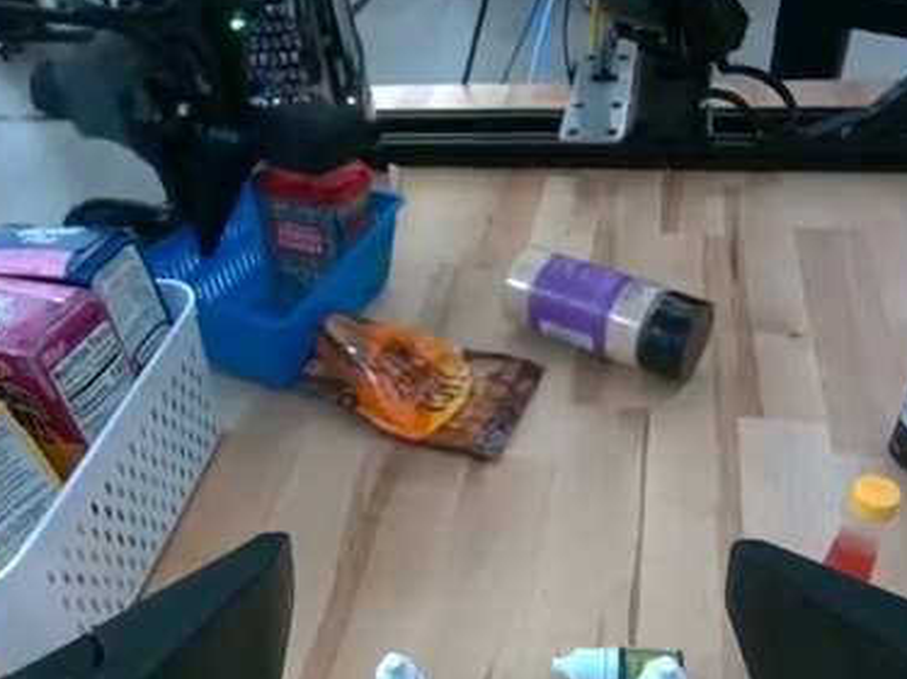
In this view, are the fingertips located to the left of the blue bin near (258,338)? no
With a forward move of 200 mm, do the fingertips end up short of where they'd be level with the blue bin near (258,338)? yes
